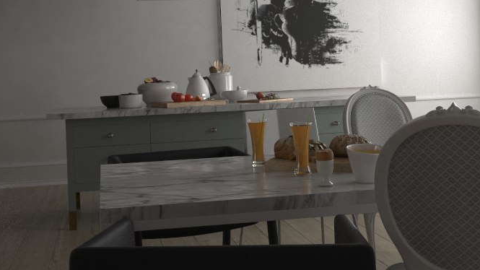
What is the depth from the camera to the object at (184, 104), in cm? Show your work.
Edges: (151, 105), (226, 102)
Real size across the view ≈ 48.4 cm
Size in pixels = √((226 - 151)² + (105 - 102)²) = 75 px
Focal length ≈ 640 px
Depth = focal length × real size / size in pixels = 640 × 48.4 / 75 = 413.0 cm
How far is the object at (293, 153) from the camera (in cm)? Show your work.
Edges: (289, 152), (315, 154)
Real size across the view ≈ 8.8 cm
Size in pixels = √((315 - 289)² + (154 - 152)²) = 26 px
Depth = focal length × real size / size in pixels = 640 × 8.8 / 26 = 216.6 cm
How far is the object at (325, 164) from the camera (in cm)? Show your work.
Edges: (324, 149), (324, 186)
Real size across the view ≈ 10.6 cm
Size in pixels = 186 - 149 = 37 px
Depth = focal length × real size / size in pixels = 640 × 10.6 / 37 = 183.4 cm
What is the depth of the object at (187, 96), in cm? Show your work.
Edges: (170, 96), (202, 100)
Real size across the view ≈ 20.7 cm
Size in pixels = √((202 - 170)² + (100 - 96)²) = 32 px
Depth = focal length × real size / size in pixels = 640 × 20.7 / 32 = 414.0 cm
